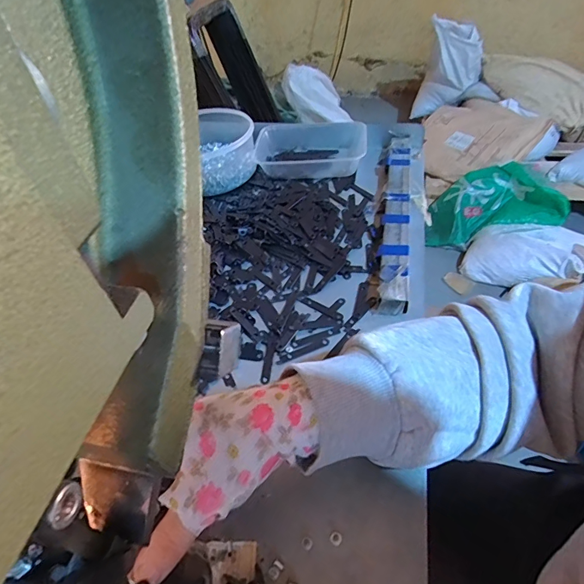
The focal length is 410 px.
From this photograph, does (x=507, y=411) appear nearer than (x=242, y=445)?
No

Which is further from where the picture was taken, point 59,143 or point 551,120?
point 551,120

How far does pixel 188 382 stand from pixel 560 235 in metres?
1.771

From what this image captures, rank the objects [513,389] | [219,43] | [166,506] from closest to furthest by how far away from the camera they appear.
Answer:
1. [166,506]
2. [513,389]
3. [219,43]

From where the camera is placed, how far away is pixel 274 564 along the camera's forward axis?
280 mm

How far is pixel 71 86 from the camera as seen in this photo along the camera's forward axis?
12.4 cm

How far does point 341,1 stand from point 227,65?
1.090 m

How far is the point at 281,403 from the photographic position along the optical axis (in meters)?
0.248

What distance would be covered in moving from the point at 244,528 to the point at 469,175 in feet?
5.724

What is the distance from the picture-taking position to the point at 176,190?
139 mm

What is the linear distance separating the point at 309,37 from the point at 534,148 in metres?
1.581

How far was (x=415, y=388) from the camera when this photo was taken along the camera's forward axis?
0.829ft

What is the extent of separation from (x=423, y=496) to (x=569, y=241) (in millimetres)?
1623

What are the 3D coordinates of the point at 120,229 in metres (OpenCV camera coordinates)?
(-0.061, -0.022, 0.146)

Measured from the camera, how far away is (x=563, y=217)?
5.232 feet

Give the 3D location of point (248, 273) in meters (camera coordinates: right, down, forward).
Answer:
(-0.049, -0.021, 0.466)

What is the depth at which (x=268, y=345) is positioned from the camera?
39.8 centimetres

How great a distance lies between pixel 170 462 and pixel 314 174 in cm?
50.5

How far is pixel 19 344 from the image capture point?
0.084 metres

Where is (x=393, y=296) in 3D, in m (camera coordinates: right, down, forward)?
(0.099, 0.004, 0.400)

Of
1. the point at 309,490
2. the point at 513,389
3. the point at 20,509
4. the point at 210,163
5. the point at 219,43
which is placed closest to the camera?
the point at 20,509

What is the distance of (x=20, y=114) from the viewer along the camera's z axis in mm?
82

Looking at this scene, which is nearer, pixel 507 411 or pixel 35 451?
pixel 35 451
